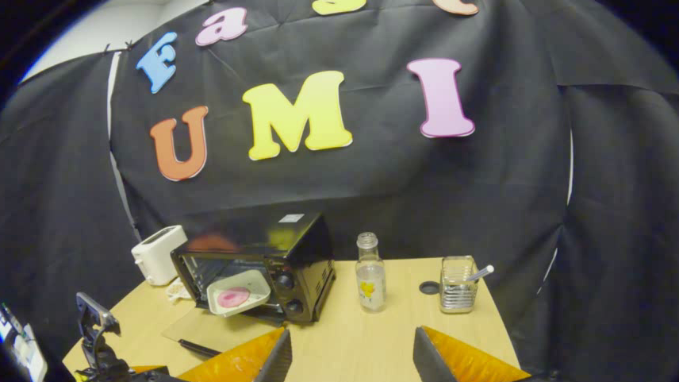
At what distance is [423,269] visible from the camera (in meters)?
0.623

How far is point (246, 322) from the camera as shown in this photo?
0.486 metres

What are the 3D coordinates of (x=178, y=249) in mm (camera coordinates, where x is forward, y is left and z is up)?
(514, 398, -142)

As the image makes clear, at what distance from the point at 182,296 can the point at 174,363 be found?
272 mm

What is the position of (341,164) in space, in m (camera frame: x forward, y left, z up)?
(0.779, -0.006, 0.092)

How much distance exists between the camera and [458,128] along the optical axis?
67.6cm

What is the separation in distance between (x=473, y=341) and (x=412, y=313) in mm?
154

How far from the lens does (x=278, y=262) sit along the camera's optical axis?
41.8 centimetres

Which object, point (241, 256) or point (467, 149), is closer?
point (241, 256)

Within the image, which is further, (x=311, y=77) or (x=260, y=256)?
(x=311, y=77)

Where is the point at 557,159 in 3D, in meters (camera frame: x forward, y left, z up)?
(0.598, -0.701, 0.164)

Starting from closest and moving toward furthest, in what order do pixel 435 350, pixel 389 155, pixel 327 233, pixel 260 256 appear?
pixel 435 350 → pixel 260 256 → pixel 327 233 → pixel 389 155

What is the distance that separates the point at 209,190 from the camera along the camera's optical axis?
88.1cm

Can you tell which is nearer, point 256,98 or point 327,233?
point 327,233

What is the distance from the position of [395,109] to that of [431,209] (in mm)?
361

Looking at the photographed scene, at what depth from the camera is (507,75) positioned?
59.8 centimetres

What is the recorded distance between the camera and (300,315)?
44.9 cm

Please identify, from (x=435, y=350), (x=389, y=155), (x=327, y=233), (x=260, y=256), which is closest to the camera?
(x=435, y=350)

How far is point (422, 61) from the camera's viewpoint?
657 millimetres

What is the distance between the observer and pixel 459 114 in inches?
26.24

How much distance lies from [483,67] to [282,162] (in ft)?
2.428

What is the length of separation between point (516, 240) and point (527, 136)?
394 mm

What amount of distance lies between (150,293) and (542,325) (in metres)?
1.492
